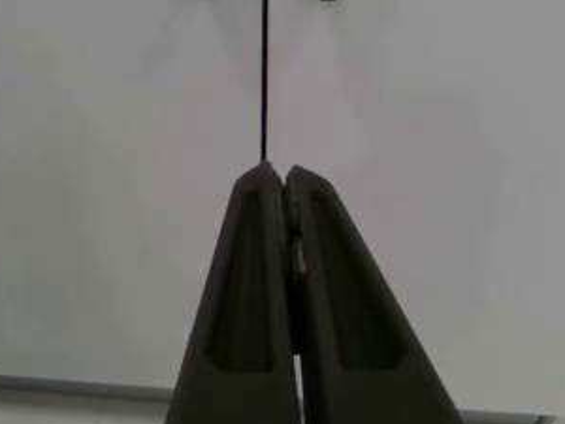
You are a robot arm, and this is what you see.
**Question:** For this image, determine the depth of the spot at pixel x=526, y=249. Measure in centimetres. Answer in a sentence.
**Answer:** The depth is 54.9 cm.

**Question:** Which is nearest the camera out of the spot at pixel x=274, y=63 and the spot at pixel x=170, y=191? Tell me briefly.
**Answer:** Closer: the spot at pixel x=274, y=63

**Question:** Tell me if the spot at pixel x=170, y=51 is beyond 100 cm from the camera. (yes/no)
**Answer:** no

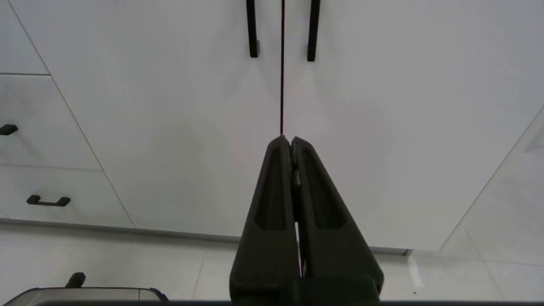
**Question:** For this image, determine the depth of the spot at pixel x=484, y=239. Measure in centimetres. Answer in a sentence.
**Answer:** The depth is 80.6 cm.

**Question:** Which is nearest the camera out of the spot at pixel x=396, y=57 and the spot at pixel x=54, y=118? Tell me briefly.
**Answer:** Closer: the spot at pixel x=396, y=57

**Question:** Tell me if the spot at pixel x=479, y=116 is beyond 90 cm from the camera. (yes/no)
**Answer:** no

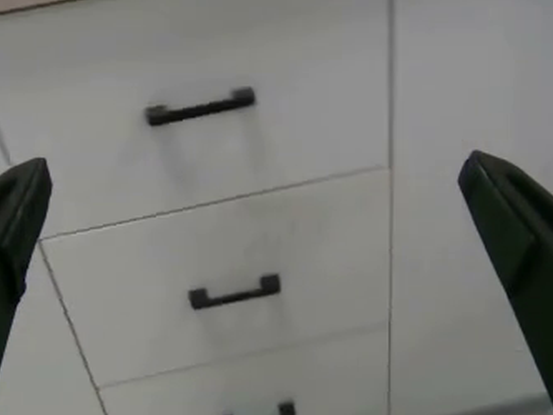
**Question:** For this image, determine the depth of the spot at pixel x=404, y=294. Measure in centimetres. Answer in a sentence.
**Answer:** The depth is 67.6 cm.

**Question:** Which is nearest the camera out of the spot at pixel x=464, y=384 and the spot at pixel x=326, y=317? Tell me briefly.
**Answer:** Closer: the spot at pixel x=326, y=317

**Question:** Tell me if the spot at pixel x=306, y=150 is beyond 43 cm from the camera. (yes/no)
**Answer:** yes

